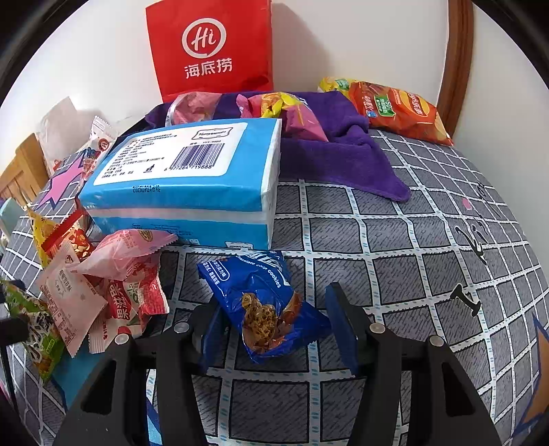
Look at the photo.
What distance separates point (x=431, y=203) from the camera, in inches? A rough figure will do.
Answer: 7 in
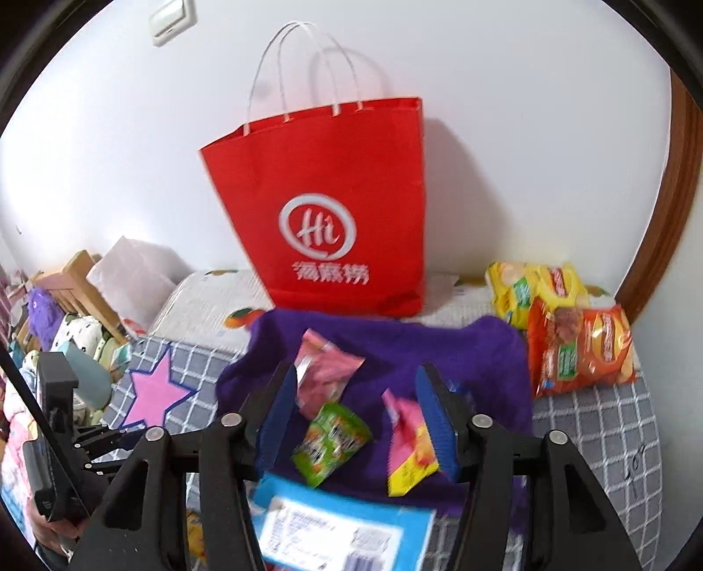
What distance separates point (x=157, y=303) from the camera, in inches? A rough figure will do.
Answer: 19 in
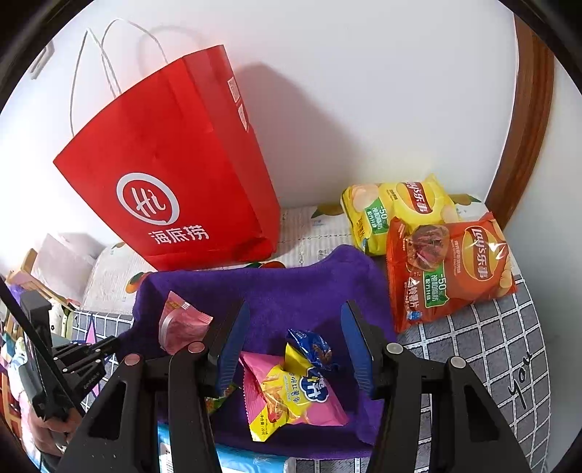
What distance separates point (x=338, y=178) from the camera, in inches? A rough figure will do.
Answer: 13 in
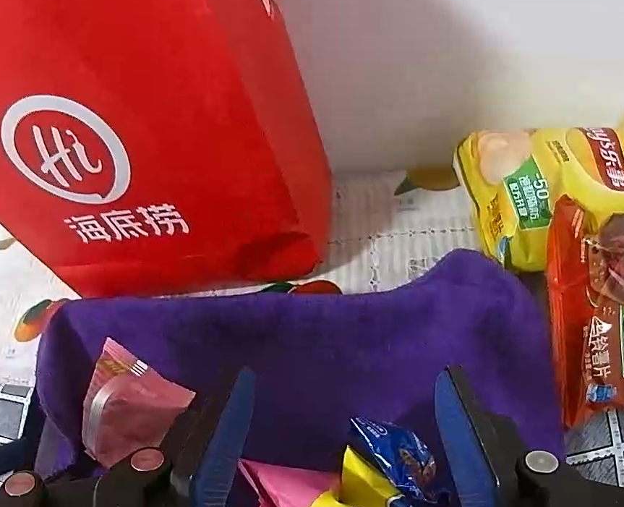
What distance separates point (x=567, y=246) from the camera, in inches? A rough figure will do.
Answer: 9 in
